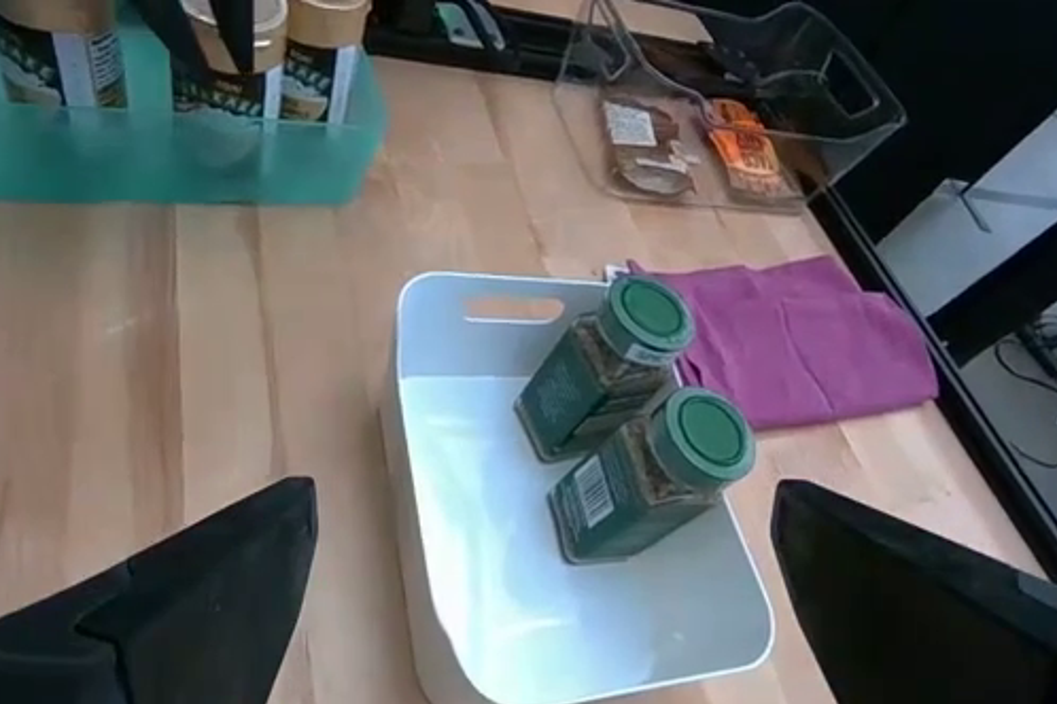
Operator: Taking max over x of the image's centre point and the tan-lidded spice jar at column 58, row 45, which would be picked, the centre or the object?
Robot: the centre
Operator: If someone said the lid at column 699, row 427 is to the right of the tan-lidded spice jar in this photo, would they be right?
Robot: yes
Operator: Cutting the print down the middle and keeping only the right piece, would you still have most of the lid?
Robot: yes
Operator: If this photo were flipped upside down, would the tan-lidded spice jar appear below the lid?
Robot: yes
